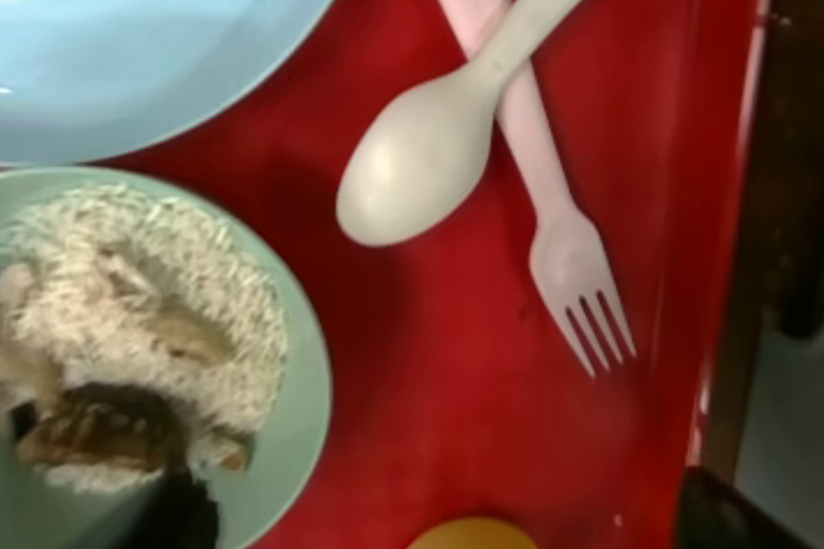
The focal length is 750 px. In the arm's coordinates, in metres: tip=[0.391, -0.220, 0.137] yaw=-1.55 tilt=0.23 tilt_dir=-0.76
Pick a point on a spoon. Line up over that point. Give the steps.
Spoon: at (420, 158)
Going straight down, the gripper lands at: (370, 243)
Error right in the picture ~ 0.013 m
Error up in the picture ~ 0.023 m
Picture right, in the arm's axes = (cos(yaw), sin(yaw)) = (cos(-1.55), sin(-1.55)) = (0.021, -1.000)
Picture up, in the arm's axes = (-sin(yaw), cos(yaw)) = (1.000, 0.021)
Move = error right * picture right + error up * picture up = 0.013 * (0.021, -1.000) + 0.023 * (1.000, 0.021) = (0.023, -0.013) m
Target = tip + move = (0.391, -0.220) + (0.023, -0.013) = (0.414, -0.233) m
Distance to move = sqrt(0.023**2 + (-0.013)**2) = 0.026 m
Lined up to begin with (within 0.02 m)? 0.026 >= 0.02, so no
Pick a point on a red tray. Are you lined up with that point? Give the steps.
Red tray: at (480, 432)
Going straight down, the gripper lands at: (370, 243)
Error right in the picture ~ 0.038 m
Error up in the picture ~ -0.078 m
Picture right, in the arm's axes = (cos(yaw), sin(yaw)) = (cos(-1.55), sin(-1.55)) = (0.021, -1.000)
Picture up, in the arm's axes = (-sin(yaw), cos(yaw)) = (1.000, 0.021)
Move = error right * picture right + error up * picture up = 0.038 * (0.021, -1.000) + (-0.078) * (1.000, 0.021) = (-0.077, -0.040) m
Target = tip + move = (0.391, -0.220) + (-0.077, -0.040) = (0.314, -0.260) m
Distance to move = sqrt((-0.077)**2 + (-0.040)**2) = 0.087 m
Lined up (within 0.02 m)? 0.087 >= 0.02, so no
